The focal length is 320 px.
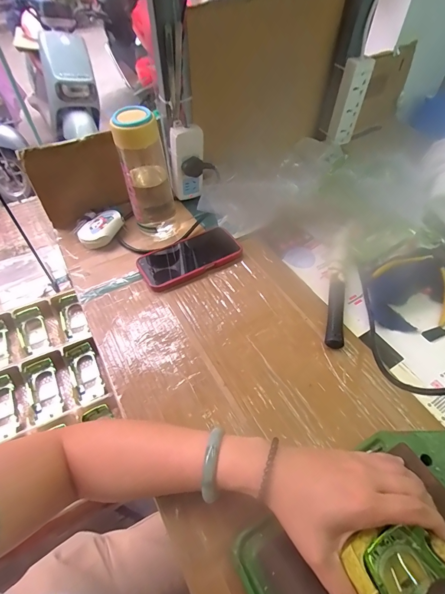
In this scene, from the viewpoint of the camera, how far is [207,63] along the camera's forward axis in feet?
1.725

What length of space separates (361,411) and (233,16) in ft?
2.011

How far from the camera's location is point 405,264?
1.661 feet

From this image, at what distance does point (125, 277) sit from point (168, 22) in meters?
0.362

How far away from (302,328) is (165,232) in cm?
29.9

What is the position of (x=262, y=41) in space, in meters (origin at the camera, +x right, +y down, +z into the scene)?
(0.071, -0.454, 0.575)

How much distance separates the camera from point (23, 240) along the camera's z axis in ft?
6.236

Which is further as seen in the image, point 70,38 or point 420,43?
point 70,38

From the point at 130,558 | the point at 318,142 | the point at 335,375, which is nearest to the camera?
the point at 335,375

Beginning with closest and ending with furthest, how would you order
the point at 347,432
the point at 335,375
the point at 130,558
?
the point at 347,432 < the point at 335,375 < the point at 130,558

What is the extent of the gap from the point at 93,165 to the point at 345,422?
600mm

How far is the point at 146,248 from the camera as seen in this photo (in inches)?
22.39

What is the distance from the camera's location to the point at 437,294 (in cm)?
49.0

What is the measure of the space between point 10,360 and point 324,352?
2.046 ft

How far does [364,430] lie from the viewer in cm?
37.2

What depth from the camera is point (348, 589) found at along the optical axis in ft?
0.770

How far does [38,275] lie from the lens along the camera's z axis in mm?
1618

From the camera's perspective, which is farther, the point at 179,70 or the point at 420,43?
the point at 420,43

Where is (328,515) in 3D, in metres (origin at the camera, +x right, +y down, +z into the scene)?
(0.080, 0.163, 0.241)

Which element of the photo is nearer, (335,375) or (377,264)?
(335,375)

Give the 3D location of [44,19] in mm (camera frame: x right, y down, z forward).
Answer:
(-1117, -1736, 2021)

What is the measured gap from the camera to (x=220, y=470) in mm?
284

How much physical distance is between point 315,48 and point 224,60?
21.2 centimetres
